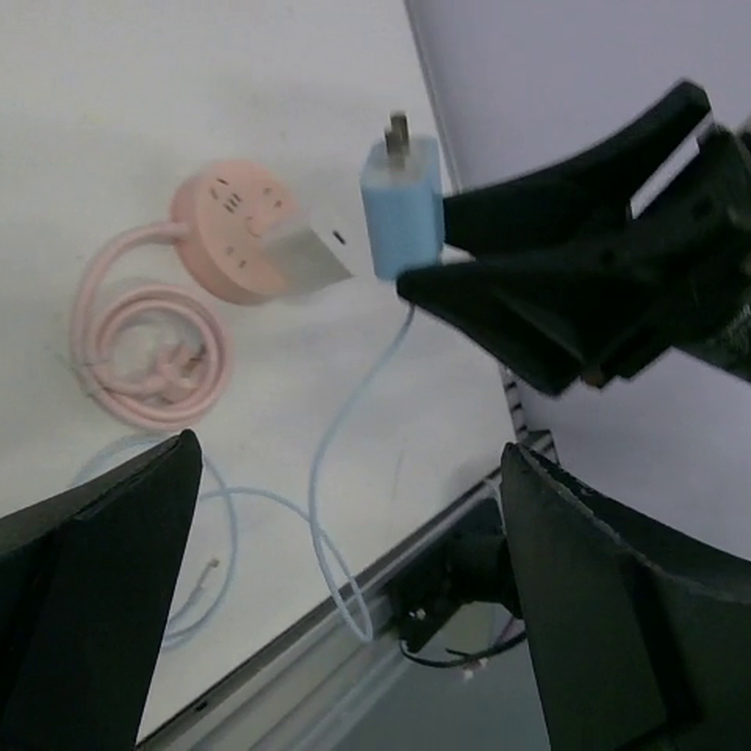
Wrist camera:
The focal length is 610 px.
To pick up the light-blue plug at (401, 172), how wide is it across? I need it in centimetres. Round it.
About 3 centimetres.

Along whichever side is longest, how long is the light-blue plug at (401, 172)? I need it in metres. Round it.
I'd guess 0.06 metres.

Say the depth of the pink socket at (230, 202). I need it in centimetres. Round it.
43 centimetres from the camera.

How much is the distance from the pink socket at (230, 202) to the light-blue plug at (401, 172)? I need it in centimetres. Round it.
Just about 24 centimetres.

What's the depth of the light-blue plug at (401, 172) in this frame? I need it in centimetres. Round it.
Looks like 23 centimetres.

